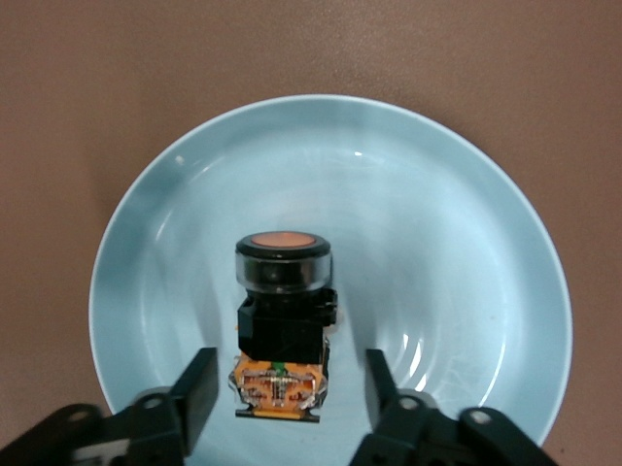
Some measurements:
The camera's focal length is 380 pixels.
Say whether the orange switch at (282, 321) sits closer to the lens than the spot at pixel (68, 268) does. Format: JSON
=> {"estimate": true}
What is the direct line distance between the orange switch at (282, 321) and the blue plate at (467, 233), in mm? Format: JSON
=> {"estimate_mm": 78}
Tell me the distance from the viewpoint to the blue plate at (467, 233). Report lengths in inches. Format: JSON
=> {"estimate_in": 5.7}
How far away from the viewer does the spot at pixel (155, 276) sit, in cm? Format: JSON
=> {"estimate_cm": 16.2}
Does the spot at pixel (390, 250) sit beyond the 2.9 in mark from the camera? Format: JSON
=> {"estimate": true}
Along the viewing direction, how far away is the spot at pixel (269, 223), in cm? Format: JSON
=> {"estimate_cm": 15.6}
